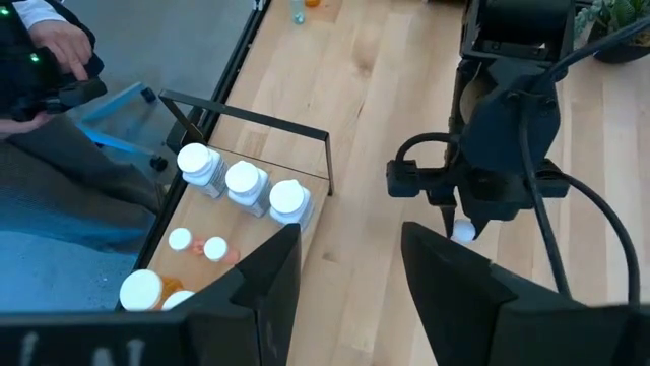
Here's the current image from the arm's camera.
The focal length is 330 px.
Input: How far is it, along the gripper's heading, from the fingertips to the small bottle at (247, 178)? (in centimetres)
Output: 26.7 cm
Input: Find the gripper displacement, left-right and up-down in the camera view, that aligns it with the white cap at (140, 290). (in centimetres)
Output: Left 21.6 cm / down 18.6 cm
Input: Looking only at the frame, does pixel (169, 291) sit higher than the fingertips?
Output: No
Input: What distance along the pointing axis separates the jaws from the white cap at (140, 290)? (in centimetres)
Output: 20.4 cm
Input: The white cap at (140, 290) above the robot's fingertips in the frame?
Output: No
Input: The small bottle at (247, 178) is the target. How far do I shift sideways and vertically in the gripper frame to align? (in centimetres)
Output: Left 10.1 cm / down 7.6 cm
